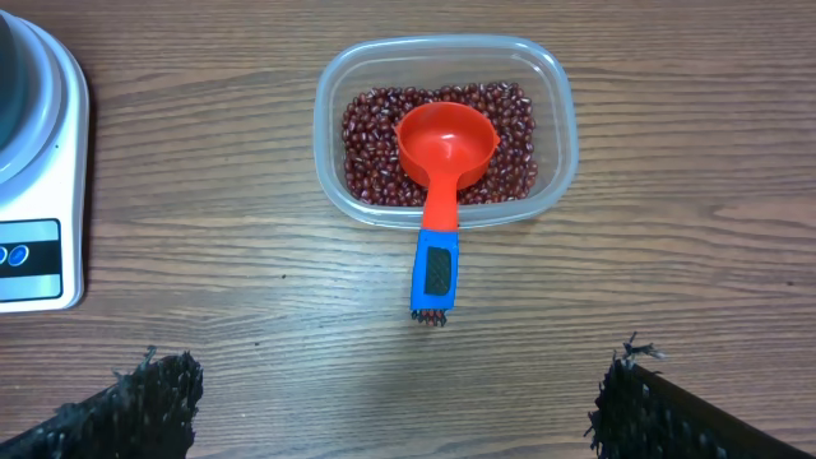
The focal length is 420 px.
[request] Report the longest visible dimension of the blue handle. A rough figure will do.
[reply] 4 cm
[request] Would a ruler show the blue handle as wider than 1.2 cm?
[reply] yes
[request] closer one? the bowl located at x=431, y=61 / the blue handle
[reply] the blue handle
